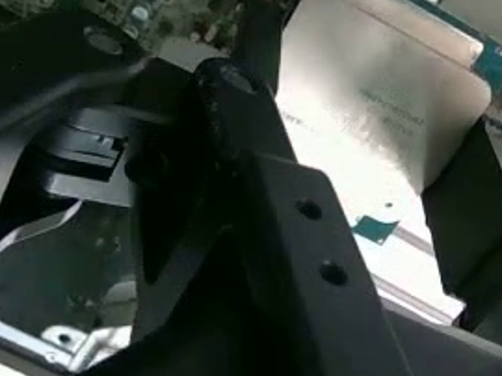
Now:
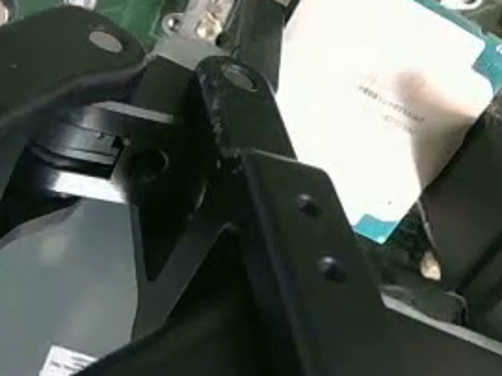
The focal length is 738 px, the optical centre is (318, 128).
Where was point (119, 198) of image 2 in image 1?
on the gripper
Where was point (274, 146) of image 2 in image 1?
on the gripper
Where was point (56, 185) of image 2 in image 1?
on the gripper
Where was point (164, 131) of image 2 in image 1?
on the gripper
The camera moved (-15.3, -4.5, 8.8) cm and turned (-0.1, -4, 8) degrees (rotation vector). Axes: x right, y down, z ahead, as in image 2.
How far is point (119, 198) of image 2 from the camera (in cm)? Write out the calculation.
Match in image 1: it moves with the camera, so can't triangulate
Depth by eye ≈ 10.6 cm
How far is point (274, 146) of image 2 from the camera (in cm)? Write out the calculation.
Match in image 1: it moves with the camera, so can't triangulate
Depth by eye ≈ 9.9 cm
